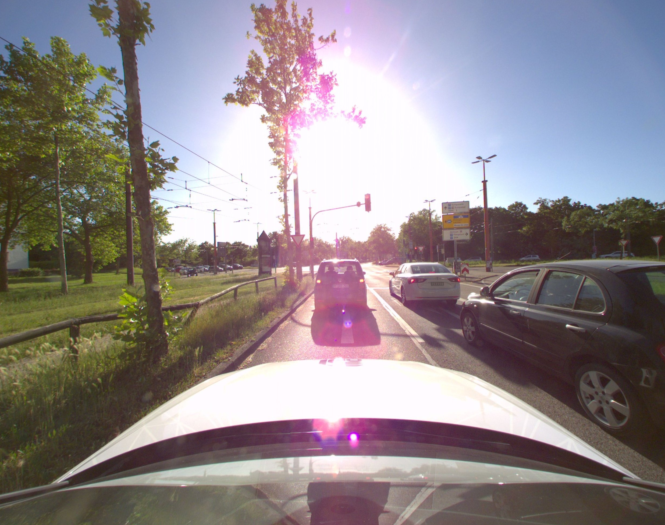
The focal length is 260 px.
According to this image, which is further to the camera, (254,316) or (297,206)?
(297,206)

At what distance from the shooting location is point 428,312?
7.58 m

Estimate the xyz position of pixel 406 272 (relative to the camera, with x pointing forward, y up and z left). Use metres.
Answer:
(9.08, -0.34, -2.60)

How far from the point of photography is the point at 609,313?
238 centimetres

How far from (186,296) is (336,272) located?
722 centimetres

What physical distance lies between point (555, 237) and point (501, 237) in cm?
1075

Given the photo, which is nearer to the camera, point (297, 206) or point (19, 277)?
point (297, 206)

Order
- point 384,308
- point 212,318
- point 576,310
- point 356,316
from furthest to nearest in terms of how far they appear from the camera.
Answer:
1. point 384,308
2. point 356,316
3. point 212,318
4. point 576,310

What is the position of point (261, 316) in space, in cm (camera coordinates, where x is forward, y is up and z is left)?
(676, -138, 184)

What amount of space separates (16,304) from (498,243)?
74.8m

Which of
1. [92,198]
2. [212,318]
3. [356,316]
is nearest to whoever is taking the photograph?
[212,318]

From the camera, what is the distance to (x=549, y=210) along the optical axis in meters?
61.4

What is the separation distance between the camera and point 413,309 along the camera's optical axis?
8135mm

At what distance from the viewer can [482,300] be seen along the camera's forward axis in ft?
14.4

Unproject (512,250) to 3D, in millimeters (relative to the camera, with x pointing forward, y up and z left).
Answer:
(62603, 2946, -43709)

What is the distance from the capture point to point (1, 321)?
24.4 feet

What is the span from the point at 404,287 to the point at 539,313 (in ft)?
18.9

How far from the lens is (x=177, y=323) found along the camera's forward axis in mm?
3857

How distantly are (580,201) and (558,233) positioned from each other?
785 centimetres

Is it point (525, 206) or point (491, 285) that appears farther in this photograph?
point (525, 206)

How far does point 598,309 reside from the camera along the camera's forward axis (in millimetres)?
2415

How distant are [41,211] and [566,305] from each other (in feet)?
123

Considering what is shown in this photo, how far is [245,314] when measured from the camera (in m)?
6.42
